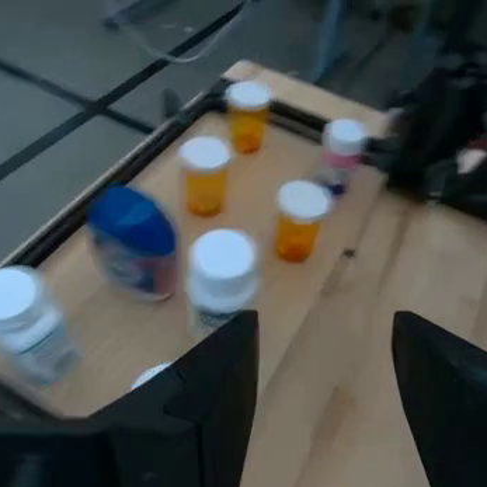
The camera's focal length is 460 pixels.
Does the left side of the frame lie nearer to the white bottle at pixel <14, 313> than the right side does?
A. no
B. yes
B
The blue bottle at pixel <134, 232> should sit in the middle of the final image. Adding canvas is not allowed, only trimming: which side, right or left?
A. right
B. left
A
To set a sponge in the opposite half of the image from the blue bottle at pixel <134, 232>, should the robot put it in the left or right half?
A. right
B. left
A
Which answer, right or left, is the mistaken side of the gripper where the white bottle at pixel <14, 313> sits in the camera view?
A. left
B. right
B
